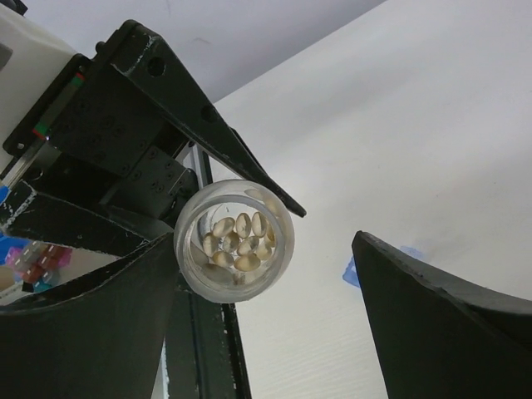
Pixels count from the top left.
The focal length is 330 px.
Am I, at my fingertips, closer than 0.64 inches to the pills @ [238, 241]? nope
